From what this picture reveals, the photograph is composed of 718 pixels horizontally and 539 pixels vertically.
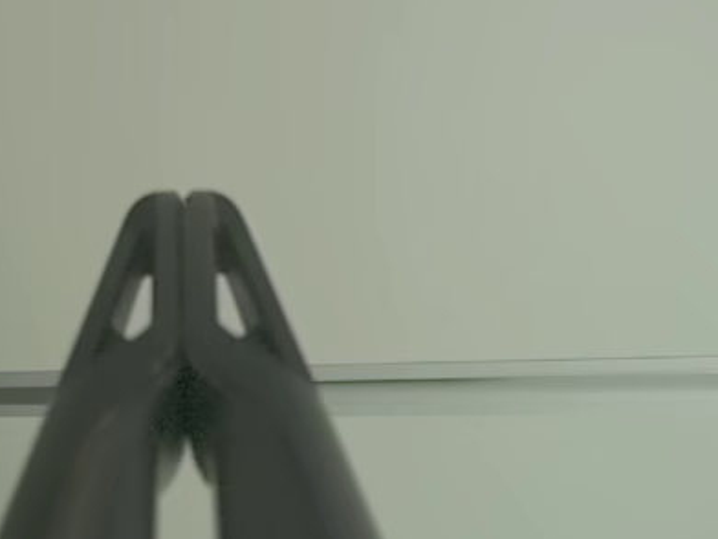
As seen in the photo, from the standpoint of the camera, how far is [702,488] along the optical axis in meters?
1.072

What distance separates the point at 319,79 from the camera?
0.699m

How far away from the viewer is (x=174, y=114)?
2.304 feet

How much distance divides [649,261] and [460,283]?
0.167 meters

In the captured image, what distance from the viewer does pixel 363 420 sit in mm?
937

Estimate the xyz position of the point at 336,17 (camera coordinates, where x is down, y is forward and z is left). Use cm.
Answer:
(-18.9, 66.5, 1.5)

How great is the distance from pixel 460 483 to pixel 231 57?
1.854 feet

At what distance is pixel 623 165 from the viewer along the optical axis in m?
0.789

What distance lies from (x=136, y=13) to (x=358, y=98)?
0.188m

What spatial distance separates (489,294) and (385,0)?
323mm

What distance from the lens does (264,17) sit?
25.85 inches

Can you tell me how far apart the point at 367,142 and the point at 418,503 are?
1.556ft

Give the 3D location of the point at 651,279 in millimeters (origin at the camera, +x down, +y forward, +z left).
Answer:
(6, 881, -263)

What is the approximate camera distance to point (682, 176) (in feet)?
2.634

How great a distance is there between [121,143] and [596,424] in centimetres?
56.4

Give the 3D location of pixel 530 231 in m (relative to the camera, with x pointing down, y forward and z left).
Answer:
(-0.036, 0.830, -0.149)

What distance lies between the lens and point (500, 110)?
2.425 ft

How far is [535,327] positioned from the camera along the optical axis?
91.1cm
